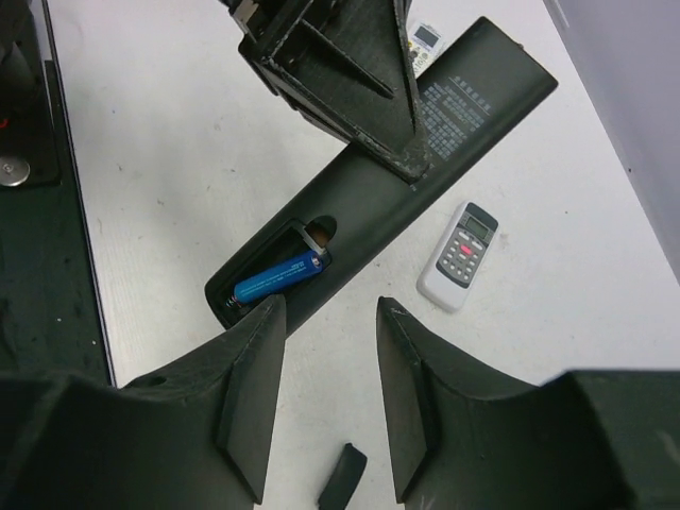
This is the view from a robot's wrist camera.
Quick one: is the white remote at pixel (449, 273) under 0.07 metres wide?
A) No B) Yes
B

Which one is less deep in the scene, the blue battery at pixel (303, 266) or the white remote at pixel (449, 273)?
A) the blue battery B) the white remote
A

